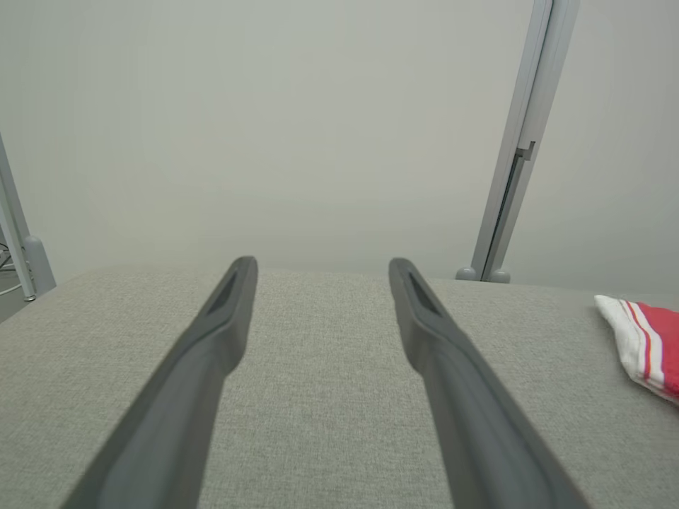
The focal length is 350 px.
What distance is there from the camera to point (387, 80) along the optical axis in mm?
575

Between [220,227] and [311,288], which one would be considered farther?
[220,227]

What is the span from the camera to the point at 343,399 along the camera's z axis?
25.0 cm

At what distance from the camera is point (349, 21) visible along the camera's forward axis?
1.766 ft

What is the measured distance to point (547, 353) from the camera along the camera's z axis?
30.3cm

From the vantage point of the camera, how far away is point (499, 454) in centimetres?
5.6

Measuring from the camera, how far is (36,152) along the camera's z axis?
65.0cm

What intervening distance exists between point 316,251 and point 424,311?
644 mm

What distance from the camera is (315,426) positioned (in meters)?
0.231

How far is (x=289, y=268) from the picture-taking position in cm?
74.1

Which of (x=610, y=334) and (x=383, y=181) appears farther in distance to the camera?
(x=383, y=181)

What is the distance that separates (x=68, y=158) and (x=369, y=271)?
25.29 inches

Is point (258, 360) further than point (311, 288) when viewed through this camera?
No

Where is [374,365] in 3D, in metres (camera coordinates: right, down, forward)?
(0.028, 0.090, 0.280)

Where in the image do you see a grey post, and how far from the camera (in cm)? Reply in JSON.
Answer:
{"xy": [511, 177], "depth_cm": 65.6}

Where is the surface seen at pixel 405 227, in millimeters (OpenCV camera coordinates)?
(131, -53, 690)

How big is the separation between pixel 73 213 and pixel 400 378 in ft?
2.540

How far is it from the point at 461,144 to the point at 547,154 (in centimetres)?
15.6
